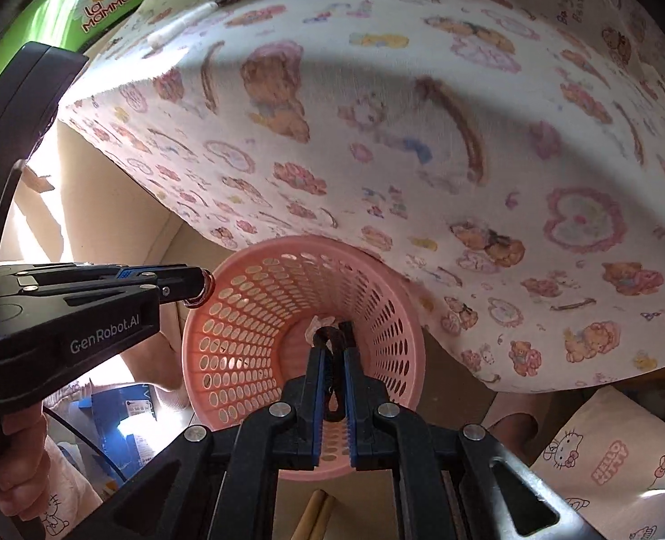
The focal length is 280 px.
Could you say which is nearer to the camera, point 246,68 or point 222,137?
point 246,68

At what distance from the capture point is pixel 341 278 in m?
0.329

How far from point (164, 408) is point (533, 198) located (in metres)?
0.627

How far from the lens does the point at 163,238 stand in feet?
1.738

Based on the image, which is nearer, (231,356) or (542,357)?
(542,357)

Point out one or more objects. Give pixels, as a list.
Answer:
- black loop-shaped band [333, 377]

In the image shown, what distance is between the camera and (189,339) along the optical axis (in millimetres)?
259

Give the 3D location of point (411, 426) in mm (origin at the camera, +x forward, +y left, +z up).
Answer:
(64, -22, -42)

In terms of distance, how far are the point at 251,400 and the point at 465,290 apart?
11.48 inches

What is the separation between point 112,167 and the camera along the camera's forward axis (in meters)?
0.328

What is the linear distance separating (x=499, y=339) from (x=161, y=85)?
27.8cm

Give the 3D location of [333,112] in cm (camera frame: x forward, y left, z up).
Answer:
(7.7, 0.0, 5.0)

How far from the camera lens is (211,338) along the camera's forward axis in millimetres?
295

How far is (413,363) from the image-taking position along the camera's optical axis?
233 mm

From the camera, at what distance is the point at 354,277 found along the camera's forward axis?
1.005 feet

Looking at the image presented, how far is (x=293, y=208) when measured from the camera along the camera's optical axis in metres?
0.201

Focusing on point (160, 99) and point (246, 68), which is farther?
point (160, 99)

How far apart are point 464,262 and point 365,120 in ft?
0.328
